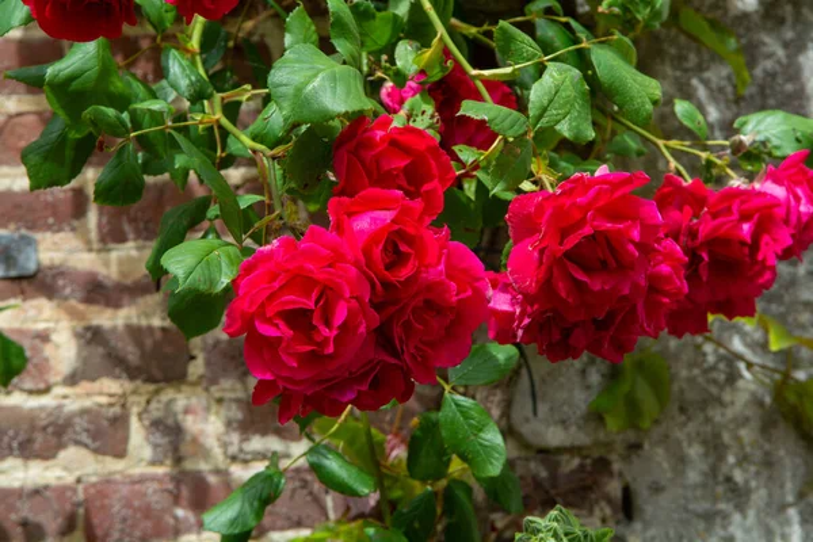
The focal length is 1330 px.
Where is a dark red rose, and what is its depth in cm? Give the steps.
Position in the image: (312, 328)
Edge pixels: (266, 247), (359, 407)
Size in pixels = √((359 - 266)² + (407 - 247)²) = 185 px
Actual size ≈ 11.7 cm
Depth = focal length × actual size / size in pixels = 1330 × 11.7 / 185 = 84.1 cm
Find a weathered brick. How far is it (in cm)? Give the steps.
Position in the image: (130, 354)
Edge pixels: (79, 354), (189, 354)
Size in pixels = 189 - 79 = 110 px
Actual size ≈ 10.9 cm
Depth = focal length × actual size / size in pixels = 1330 × 10.9 / 110 = 131.8 cm
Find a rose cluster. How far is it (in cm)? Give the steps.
Position in the image: (363, 285)
Edge pixels: (285, 420), (436, 141)
Size in pixels = √((436 - 285)² + (420 - 141)²) = 317 px
Actual size ≈ 20.4 cm
Depth = focal length × actual size / size in pixels = 1330 × 20.4 / 317 = 85.6 cm
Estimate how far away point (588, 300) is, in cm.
90.0
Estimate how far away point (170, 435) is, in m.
1.32
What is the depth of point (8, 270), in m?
1.30
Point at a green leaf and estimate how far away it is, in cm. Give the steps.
Position in the image: (216, 186)
Edge pixels: (175, 132), (241, 241)
Size in pixels = √((241 - 175)² + (241 - 132)²) = 127 px
Actual size ≈ 8.9 cm
Depth = focal length × actual size / size in pixels = 1330 × 8.9 / 127 = 93.2 cm
